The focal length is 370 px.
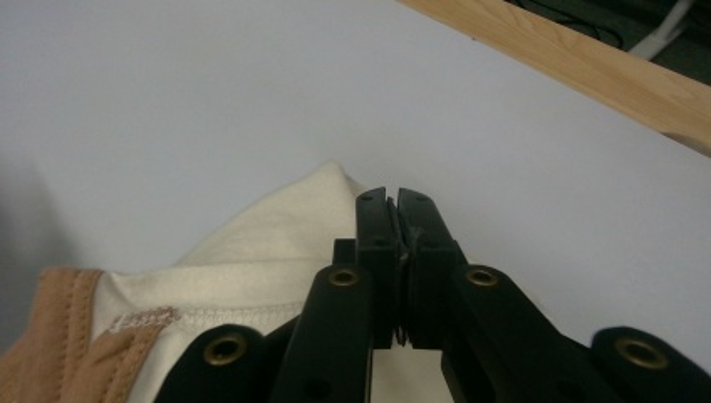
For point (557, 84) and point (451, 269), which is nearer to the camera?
point (451, 269)

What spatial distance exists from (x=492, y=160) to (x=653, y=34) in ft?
4.970

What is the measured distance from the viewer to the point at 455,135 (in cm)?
21.0

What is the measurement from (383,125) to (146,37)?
0.664 feet

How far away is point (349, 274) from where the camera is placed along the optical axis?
0.074 m

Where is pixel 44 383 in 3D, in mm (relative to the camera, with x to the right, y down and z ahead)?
(-106, 62, 124)

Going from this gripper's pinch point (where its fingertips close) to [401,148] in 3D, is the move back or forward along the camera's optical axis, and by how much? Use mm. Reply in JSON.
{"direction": "forward", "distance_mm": 93}

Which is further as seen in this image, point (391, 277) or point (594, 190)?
point (594, 190)

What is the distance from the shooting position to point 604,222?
0.579 feet

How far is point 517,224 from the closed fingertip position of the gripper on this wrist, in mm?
95

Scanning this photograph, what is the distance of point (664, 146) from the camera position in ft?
0.664

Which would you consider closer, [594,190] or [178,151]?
[594,190]

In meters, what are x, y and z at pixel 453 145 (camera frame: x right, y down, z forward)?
(0.056, -0.032, 0.206)

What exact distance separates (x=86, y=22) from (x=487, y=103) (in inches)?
12.44

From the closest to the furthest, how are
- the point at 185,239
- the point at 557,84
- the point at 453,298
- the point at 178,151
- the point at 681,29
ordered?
1. the point at 453,298
2. the point at 185,239
3. the point at 178,151
4. the point at 557,84
5. the point at 681,29

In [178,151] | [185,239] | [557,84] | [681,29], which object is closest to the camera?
[185,239]

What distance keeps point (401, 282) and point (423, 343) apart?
1.4cm

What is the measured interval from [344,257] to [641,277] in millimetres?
152

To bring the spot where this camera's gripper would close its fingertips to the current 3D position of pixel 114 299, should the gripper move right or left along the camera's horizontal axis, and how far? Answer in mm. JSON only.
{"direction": "left", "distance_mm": 107}

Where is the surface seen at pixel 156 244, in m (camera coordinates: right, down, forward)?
(-0.095, 0.020, 0.175)

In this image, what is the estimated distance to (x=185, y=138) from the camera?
21.4 centimetres

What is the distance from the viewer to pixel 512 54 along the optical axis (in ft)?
0.939

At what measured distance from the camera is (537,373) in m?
0.050

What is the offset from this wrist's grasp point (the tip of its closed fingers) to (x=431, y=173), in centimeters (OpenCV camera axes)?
(3.3, -2.3, 8.3)

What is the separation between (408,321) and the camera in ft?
0.271

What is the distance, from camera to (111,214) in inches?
7.31

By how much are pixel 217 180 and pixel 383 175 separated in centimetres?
8.9
